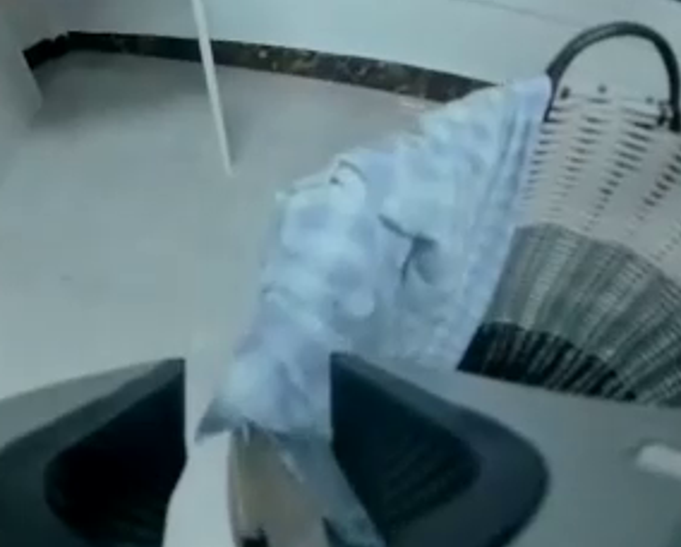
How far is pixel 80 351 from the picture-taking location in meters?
0.483

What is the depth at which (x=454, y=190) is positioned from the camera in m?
0.173

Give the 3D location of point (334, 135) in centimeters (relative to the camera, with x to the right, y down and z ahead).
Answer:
(-0.6, -32.6, 82.6)

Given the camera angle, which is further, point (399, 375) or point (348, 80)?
point (348, 80)

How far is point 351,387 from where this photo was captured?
98mm

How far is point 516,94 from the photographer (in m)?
0.200

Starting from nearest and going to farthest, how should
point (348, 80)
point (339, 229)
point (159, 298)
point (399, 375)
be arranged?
point (399, 375), point (339, 229), point (159, 298), point (348, 80)

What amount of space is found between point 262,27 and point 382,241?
0.995 meters

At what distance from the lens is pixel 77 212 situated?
24.27 inches

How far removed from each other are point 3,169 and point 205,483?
2.816 feet

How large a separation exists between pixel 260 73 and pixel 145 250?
2.287ft

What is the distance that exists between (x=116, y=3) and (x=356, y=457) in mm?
1444

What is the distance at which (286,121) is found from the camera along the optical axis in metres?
0.840

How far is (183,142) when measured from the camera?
0.763 meters

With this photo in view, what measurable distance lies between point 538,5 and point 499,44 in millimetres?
129

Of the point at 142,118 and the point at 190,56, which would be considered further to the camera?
the point at 190,56

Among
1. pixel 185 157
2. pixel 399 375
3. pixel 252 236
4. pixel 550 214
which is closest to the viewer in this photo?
pixel 399 375

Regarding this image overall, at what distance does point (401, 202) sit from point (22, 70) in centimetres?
122.7

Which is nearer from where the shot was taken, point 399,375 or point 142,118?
point 399,375

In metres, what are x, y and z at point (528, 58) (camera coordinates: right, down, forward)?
(0.486, -0.487, 0.765)

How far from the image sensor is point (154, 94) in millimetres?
871

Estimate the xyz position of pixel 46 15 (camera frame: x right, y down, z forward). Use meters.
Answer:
(-1.163, -1.004, 0.892)

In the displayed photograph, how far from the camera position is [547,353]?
1.362ft
